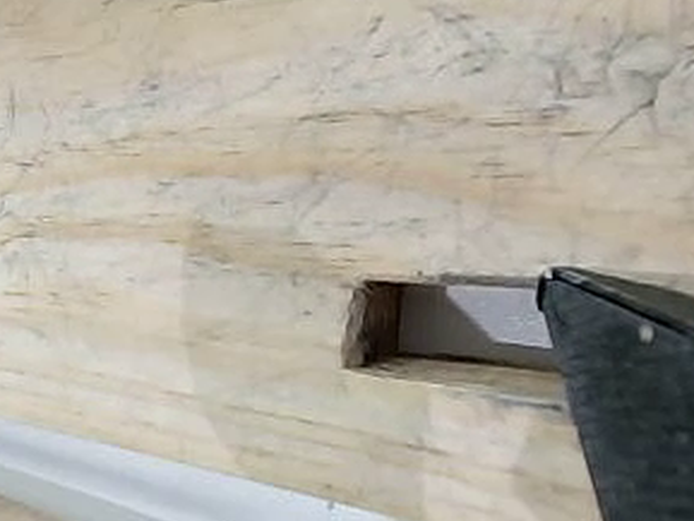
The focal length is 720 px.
Does the camera see the spot at (20, 464) at a greater distance than the spot at (443, 3)?
yep
Check: the spot at (635, 327) nearer than 4 centimetres to camera?
nope
Let me know the depth of the spot at (315, 234). A rough figure will do. Say it as you would aloud.
twelve centimetres
distance camera the spot at (246, 450)
A rough figure will do. Say it as you would aloud.
twelve centimetres
The spot at (193, 258) vs the spot at (651, 306), which is nearer the lens?
the spot at (651, 306)
Between the spot at (651, 306) and the spot at (20, 464), how far is it? A rough figure will do. Say it as you would aloud.
fourteen centimetres
